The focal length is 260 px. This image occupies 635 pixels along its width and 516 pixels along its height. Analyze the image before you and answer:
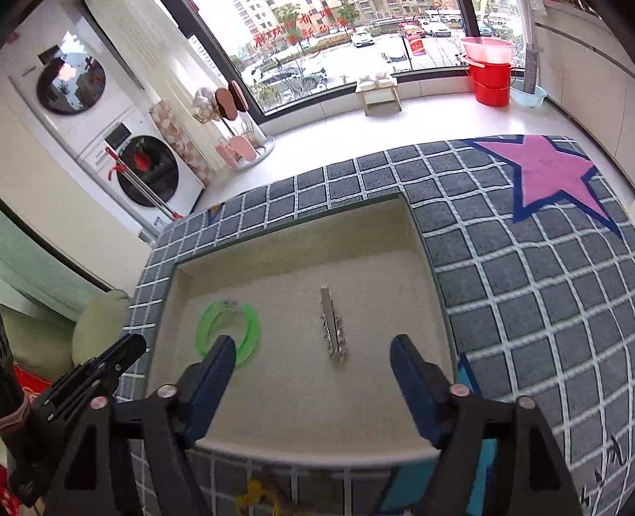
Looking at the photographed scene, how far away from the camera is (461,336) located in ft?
0.55

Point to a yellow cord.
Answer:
(256, 500)

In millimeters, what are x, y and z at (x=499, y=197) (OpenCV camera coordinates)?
(191, -67, 215)

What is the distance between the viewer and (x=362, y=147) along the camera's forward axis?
1332 mm

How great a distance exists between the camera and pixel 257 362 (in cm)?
21.5

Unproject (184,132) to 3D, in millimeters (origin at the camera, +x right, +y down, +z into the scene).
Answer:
(-934, -913, 1498)

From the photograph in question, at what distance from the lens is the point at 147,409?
57 millimetres

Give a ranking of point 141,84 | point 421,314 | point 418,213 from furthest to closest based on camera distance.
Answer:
point 141,84 > point 418,213 > point 421,314

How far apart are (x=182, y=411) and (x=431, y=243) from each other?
8.89 inches

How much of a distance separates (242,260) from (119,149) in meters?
1.47

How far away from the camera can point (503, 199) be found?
0.21 meters

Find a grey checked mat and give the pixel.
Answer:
(528,301)

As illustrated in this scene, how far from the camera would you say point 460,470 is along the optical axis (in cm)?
3.8

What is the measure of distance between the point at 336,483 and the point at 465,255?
21.5 cm

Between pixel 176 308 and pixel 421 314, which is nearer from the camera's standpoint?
pixel 421 314

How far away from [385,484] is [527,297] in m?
0.18

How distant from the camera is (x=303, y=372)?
0.641 ft

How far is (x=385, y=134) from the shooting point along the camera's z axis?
1329mm

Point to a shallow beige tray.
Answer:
(298, 239)

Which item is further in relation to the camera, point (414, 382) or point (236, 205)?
point (236, 205)

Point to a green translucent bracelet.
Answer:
[254,331]

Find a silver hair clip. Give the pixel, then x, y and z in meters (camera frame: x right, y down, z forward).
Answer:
(332, 326), at (0.013, 0.057, 0.207)
